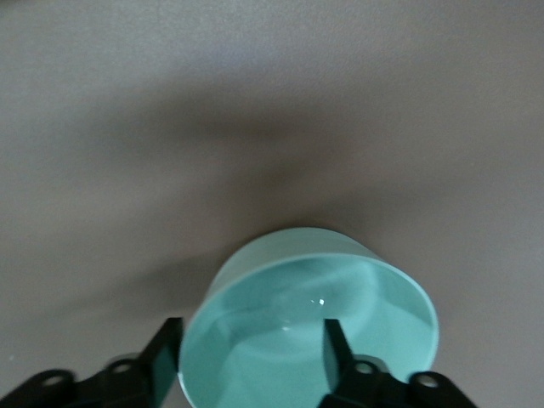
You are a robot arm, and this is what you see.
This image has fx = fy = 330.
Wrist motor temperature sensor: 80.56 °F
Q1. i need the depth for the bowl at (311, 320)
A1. 7.8 inches.

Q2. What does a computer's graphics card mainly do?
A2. It processes and produces the images shown on the screen.

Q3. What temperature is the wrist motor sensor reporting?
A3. The wrist motor sensor reports 80.56 °F.

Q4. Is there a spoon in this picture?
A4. No, there is no spoon in view.

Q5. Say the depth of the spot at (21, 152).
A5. 5.5 inches.

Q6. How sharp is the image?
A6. Slightly soft and grainy.

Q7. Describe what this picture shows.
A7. A pale turquoise, round, open container sits on a plain grey surface, with two black gripper fingers at the bottom of the view.

